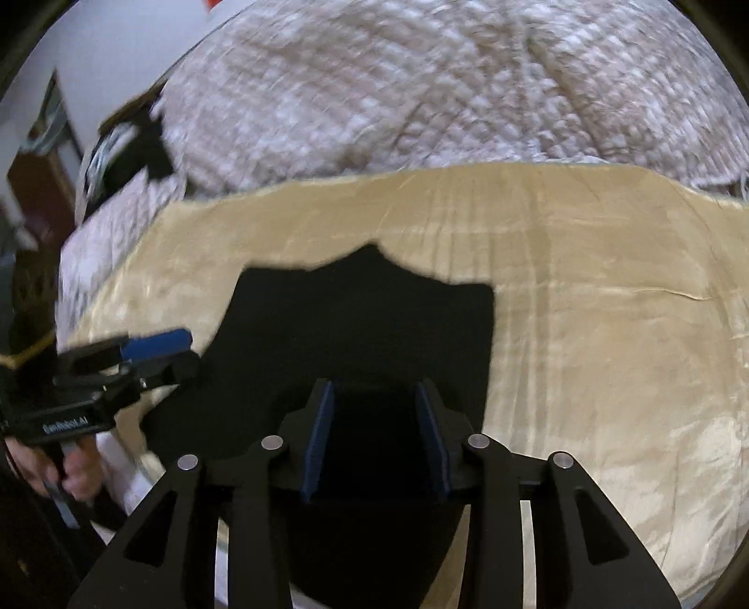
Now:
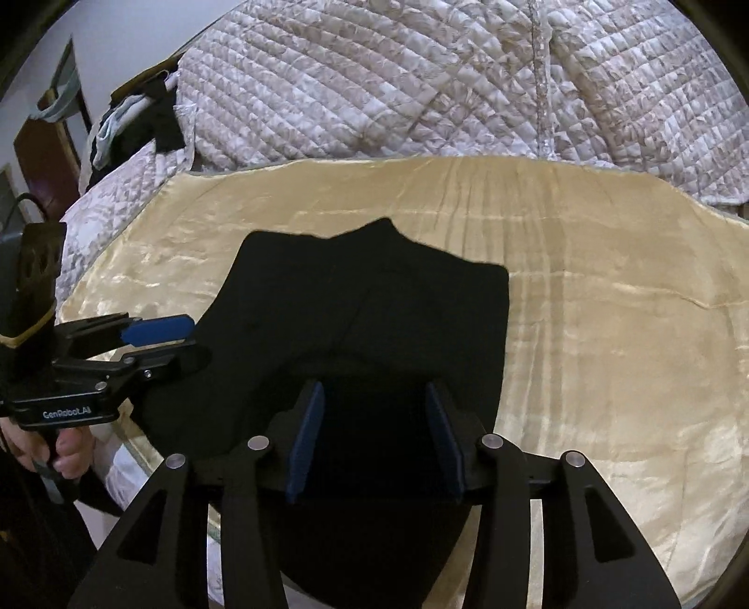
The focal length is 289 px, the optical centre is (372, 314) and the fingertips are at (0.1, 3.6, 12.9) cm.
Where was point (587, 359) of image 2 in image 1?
[572, 370]
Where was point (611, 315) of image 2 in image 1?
[597, 323]
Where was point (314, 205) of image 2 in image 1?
[305, 230]
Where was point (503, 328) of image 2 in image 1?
[488, 347]
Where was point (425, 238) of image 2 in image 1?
[412, 258]
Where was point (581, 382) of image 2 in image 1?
[566, 393]
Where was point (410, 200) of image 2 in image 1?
[396, 219]
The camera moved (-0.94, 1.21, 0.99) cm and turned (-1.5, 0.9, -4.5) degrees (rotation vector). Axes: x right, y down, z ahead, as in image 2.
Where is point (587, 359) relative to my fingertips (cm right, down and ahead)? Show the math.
Match in image 1: (572, 370)
Lens distortion: too large to triangulate
Depth by eye ~ 12.2 cm
Right of the camera ~ 11.5 cm
Down from the camera ~ 2.4 cm
From the fingertips = (right, down, depth) - fingertips = (11.5, 2.4, 12.2) - (0.1, 3.6, 12.9) = (11.4, -1.2, -0.7) cm
Between the fingers? no
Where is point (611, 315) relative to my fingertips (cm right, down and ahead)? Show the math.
Match in image 1: (597, 323)
Lens distortion: too large to triangulate
Depth by eye ~ 13.4 cm
Right of the camera ~ 14.9 cm
Down from the camera ~ 0.1 cm
From the fingertips = (right, down, depth) - fingertips = (14.9, 0.1, 13.4) - (0.1, 3.6, 12.9) = (14.8, -3.5, 0.5) cm
Between the fingers? no
